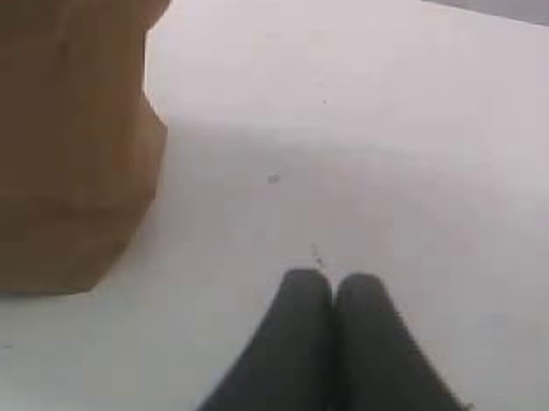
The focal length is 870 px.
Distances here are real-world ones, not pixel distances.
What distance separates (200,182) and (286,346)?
39.0 cm

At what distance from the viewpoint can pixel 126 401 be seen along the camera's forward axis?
0.35 m

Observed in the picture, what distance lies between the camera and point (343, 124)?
1.802ft

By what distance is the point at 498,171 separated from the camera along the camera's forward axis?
1.705ft

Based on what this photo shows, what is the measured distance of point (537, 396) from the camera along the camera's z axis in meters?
0.37

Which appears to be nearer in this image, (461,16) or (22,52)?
(22,52)

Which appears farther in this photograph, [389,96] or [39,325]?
[389,96]

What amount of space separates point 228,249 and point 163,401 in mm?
99

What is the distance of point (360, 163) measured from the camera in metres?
0.51

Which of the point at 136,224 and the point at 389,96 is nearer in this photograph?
the point at 136,224

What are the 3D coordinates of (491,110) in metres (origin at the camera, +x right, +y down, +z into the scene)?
(0.148, -0.065, 0.583)

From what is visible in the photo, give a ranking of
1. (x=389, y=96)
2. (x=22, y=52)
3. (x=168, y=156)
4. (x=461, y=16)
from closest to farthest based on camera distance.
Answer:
(x=22, y=52) < (x=168, y=156) < (x=389, y=96) < (x=461, y=16)

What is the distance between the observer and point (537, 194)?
0.50 m

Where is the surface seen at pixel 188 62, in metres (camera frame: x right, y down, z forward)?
(-0.060, -0.099, 0.601)

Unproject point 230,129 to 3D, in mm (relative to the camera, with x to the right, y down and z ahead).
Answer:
(-27, -46, 533)

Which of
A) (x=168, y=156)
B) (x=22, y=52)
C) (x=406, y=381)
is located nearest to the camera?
(x=406, y=381)

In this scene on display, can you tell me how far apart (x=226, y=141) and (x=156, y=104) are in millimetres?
59

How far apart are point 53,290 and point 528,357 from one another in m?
0.21

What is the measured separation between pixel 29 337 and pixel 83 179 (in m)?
0.07

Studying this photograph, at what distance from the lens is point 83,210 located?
1.251 ft

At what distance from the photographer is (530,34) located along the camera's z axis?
2.304 feet

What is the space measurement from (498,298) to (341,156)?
0.14 meters

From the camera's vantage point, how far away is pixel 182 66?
1.954 ft
